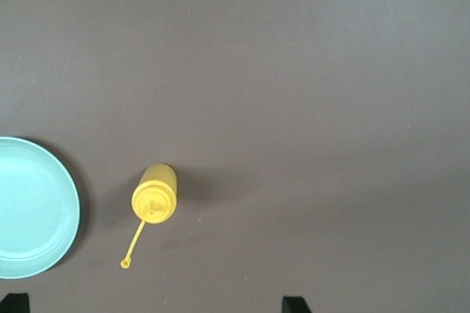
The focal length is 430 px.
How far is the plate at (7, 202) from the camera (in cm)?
60.4
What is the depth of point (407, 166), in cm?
59.7
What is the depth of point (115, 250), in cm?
61.1
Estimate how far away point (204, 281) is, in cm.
61.8
